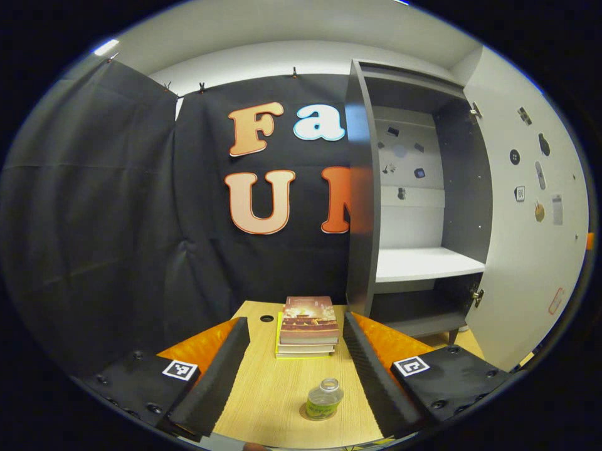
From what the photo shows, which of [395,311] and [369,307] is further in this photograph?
[395,311]

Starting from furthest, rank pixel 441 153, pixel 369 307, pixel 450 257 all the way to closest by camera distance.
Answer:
1. pixel 441 153
2. pixel 450 257
3. pixel 369 307

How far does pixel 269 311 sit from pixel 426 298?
0.60m

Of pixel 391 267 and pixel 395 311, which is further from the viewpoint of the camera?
pixel 395 311

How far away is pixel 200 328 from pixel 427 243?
114.7 cm

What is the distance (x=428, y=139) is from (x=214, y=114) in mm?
1034

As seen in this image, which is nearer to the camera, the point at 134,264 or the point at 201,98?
the point at 134,264

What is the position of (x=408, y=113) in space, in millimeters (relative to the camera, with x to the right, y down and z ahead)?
(446, -521, 612)

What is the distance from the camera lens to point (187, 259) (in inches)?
32.57

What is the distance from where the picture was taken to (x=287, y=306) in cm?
58.9

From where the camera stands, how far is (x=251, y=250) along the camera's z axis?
875 mm

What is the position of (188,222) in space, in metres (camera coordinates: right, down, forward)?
(-0.529, -0.017, 0.838)

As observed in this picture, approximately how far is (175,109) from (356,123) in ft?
3.25

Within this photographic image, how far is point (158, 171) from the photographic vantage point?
0.71 metres

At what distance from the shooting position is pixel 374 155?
0.36m

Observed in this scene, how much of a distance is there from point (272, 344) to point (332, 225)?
1.847 feet

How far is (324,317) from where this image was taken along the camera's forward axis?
0.52m

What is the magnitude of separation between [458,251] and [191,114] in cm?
141.7

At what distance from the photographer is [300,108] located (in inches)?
32.50

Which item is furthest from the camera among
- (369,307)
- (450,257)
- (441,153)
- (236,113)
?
(236,113)

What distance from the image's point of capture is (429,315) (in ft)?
1.48

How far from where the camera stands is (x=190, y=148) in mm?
823

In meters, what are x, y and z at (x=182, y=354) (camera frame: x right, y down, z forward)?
(-0.065, 0.081, 0.074)
